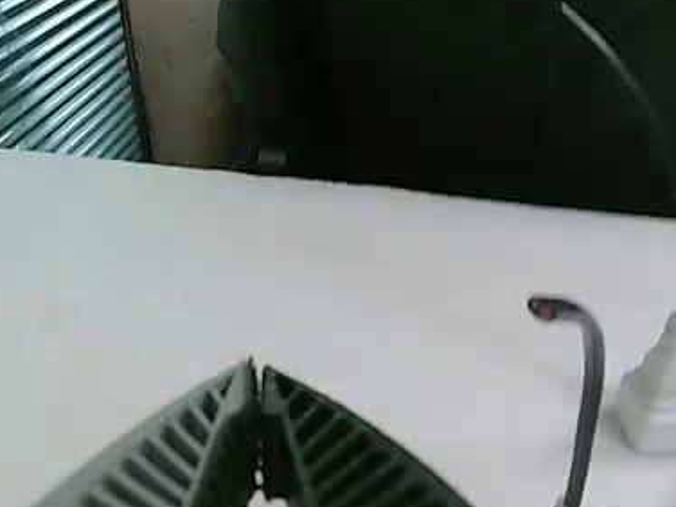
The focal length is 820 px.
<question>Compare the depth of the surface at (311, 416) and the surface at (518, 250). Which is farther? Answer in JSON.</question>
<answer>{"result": "surface at (518, 250)"}</answer>
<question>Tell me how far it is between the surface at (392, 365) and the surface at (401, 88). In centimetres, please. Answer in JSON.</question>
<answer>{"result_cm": 32.5}</answer>
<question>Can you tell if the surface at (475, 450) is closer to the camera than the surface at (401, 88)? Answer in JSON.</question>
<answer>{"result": true}</answer>
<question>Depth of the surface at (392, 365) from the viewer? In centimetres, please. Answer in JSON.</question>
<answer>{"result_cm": 32.3}</answer>
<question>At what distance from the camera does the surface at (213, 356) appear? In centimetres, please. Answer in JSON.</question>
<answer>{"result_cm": 32.6}</answer>
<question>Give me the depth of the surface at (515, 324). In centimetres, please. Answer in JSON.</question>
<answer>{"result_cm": 34.6}</answer>
